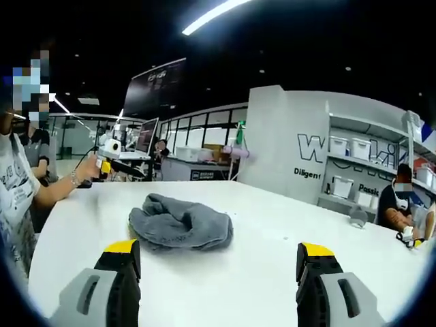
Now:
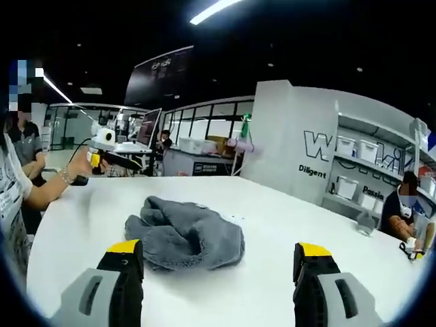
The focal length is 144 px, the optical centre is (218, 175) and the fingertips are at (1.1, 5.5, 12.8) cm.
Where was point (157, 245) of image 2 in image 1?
[156, 227]
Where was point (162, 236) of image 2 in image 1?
[161, 220]
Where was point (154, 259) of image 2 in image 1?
[153, 238]
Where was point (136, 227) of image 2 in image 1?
[138, 216]
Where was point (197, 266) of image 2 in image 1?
[189, 240]
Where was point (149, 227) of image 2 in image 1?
[149, 216]
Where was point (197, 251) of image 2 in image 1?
[190, 228]
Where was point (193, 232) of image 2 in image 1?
[187, 215]
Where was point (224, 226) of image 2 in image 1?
[215, 214]
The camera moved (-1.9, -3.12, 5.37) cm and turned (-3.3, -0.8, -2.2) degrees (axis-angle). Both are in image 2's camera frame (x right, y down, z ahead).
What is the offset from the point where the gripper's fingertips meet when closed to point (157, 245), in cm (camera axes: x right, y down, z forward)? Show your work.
Same point in image 1: (156, 227)
Lens distortion: too large to triangulate
Depth by eye ≈ 19.2 cm
Right of the camera ≈ -9.6 cm
Down from the camera ≈ 11.0 cm
Offset = (right, down, depth) - fingertips = (-9.6, 11.0, 19.2) - (1.1, 5.5, 12.8) = (-10.7, 5.5, 6.4) cm
Would the fingertips close on that exact spot? no
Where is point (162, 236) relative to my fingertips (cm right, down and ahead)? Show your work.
Same point in image 1: (161, 220)
Lens distortion: too large to triangulate
Depth by eye ≈ 21.2 cm
Right of the camera ≈ -9.4 cm
Down from the camera ≈ 10.1 cm
Offset = (right, down, depth) - fingertips = (-9.4, 10.1, 21.2) - (1.1, 5.5, 12.8) = (-10.5, 4.6, 8.4) cm
Would the fingertips close on that exact spot? no
